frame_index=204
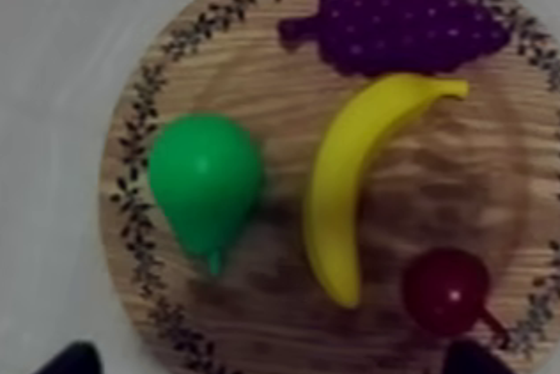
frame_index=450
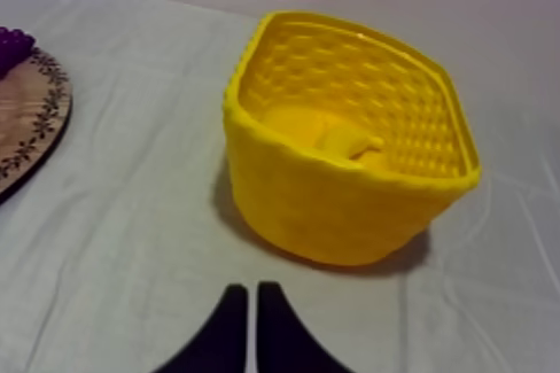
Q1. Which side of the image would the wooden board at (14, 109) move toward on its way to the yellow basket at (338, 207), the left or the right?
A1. right

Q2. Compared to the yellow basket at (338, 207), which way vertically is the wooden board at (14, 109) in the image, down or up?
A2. up

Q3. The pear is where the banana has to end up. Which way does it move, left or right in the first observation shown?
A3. left

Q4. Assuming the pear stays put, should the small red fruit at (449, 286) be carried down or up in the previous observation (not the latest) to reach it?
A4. up

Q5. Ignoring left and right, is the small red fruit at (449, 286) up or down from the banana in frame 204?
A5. down

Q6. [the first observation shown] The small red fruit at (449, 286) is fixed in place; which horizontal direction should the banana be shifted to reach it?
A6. right

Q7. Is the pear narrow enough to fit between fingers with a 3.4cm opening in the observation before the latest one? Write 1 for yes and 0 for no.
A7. 0

